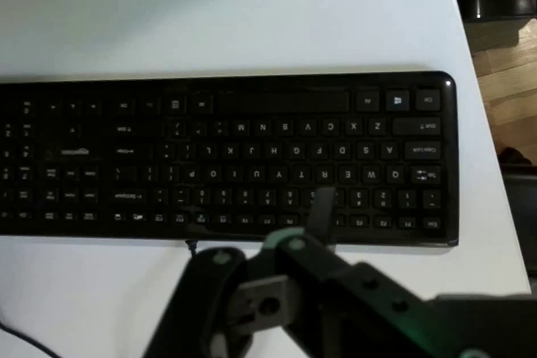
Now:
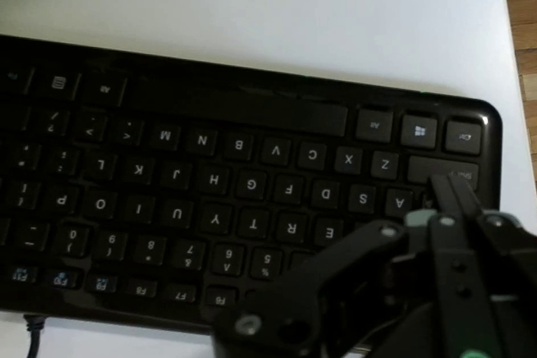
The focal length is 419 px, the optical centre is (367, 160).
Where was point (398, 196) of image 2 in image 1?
[388, 145]
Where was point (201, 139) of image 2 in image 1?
[262, 126]
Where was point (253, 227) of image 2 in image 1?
[301, 176]
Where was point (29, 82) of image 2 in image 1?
[159, 107]
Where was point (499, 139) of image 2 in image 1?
[454, 96]
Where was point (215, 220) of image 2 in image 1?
[279, 175]
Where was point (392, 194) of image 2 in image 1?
[385, 145]
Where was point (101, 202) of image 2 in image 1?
[213, 172]
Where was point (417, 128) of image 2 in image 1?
[395, 98]
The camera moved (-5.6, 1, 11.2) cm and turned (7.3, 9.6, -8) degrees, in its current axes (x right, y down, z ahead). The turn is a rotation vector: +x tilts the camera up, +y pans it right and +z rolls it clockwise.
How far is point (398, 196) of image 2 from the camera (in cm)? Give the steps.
In image 1: (388, 145)
Lens distortion: small
With the camera's turn undone = (388, 145) rotated by (-7.3, -9.6, 8) degrees = (316, 197)
Disparity in x = 316 - 398 = -82 px
Pixels from centre = 316 - 367 = -51 px
Depth = (focal length * move right - pixels from centre * move ahead) / disparity = (419 * (-5.6) - (-51) * 11.2) / (-82) = (-2346.4 - (-571.2)) / (-82) = -1775.2 / (-82) = 21.6 cm
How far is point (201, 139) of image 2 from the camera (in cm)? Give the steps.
In image 1: (262, 126)
Lens distortion: small
With the camera's turn undone = (262, 126) rotated by (-7.3, -9.6, 8) degrees = (187, 159)
Disparity in y = 159 - 139 = 20 px
Pixels from centre = 159 - 160 = -1 px
Depth = (focal length * move down - pixels from centre * move ahead) / disparity = (419 * 1 - (-1) * 11.2) / 20 = (419 - (-11.2)) / 20 = 430.2 / 20 = 21.5 cm
